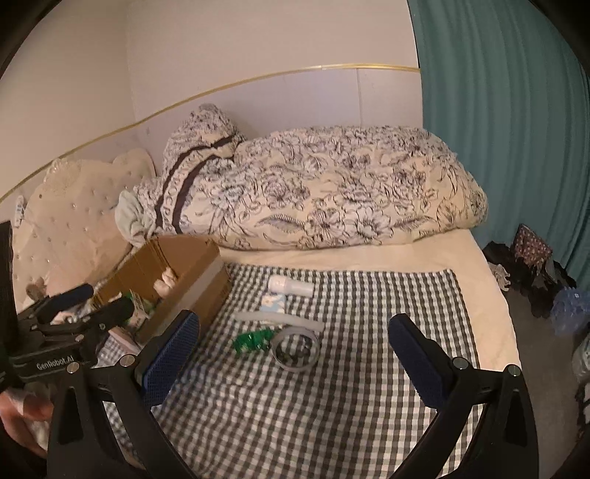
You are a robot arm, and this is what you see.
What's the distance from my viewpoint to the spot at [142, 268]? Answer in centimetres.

49.4 centimetres

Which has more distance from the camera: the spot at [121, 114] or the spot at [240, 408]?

the spot at [121, 114]

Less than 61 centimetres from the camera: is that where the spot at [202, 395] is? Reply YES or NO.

YES

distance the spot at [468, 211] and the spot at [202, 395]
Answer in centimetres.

80.4 centimetres

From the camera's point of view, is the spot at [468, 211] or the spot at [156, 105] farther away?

the spot at [156, 105]

